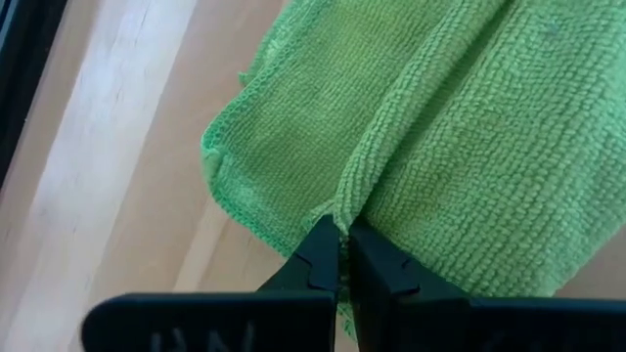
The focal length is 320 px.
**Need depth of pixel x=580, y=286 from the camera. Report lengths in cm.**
8.6 centimetres.

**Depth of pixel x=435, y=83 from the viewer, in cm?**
9.5 centimetres.

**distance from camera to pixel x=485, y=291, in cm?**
8.6 centimetres.

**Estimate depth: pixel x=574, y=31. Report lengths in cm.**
8.5 centimetres.

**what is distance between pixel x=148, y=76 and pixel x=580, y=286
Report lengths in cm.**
18.3 centimetres.

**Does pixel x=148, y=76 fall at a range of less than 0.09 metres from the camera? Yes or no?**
No.

